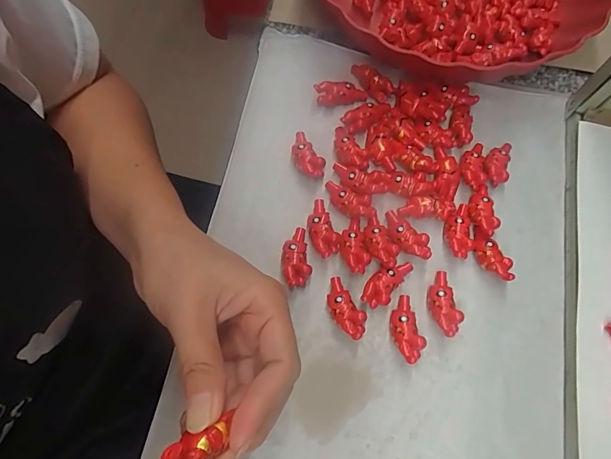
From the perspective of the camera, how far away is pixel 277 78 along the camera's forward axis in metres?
0.322

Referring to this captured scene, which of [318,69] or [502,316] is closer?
[502,316]

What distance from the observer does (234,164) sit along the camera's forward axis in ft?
0.975

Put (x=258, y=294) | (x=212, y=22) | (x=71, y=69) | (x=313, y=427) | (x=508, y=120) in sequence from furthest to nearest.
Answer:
(x=212, y=22)
(x=508, y=120)
(x=71, y=69)
(x=313, y=427)
(x=258, y=294)

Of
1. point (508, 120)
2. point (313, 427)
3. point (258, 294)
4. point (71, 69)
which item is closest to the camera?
point (258, 294)

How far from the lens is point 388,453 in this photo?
23.6 centimetres

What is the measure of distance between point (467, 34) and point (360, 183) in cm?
14.8

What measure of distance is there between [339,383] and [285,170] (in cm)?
15.2

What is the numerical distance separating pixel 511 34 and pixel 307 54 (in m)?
0.164

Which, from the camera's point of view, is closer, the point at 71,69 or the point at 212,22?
the point at 71,69

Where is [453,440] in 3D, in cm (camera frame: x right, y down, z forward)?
(9.0, 12.7, 23.9)

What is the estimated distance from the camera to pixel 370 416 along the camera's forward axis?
0.242 meters

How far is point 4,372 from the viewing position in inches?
9.05

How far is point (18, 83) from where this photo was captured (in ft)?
0.694

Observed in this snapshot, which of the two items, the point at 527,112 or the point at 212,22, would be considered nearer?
the point at 527,112

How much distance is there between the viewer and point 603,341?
0.784ft

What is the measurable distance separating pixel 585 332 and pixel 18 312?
0.335 m

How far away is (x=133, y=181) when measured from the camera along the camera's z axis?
0.811 feet

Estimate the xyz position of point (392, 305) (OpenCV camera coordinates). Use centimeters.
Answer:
(5.7, 5.0, 26.2)

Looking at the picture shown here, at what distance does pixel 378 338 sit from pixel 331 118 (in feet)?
0.558

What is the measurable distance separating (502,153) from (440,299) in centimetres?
12.0

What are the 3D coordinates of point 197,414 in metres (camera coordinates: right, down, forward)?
(-0.045, 0.077, 0.169)

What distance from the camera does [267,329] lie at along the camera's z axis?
18.9 cm
